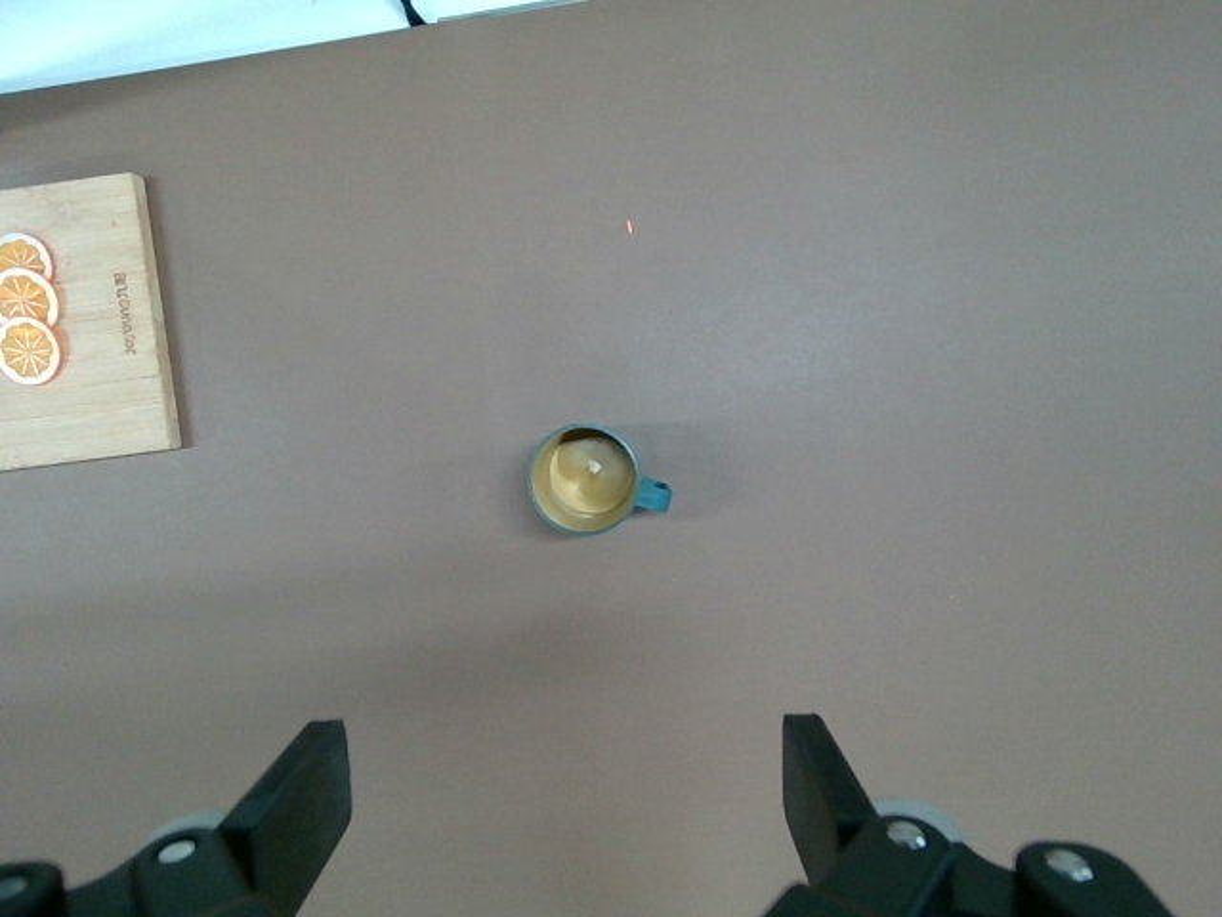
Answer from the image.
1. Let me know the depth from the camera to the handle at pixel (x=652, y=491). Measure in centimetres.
59.0
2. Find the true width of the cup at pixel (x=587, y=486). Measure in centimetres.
9.0
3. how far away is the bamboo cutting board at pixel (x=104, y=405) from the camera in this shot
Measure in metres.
0.633
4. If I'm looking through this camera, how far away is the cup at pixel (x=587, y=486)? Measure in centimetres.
62.8
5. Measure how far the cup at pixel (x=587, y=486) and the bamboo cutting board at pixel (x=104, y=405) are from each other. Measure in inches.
16.7
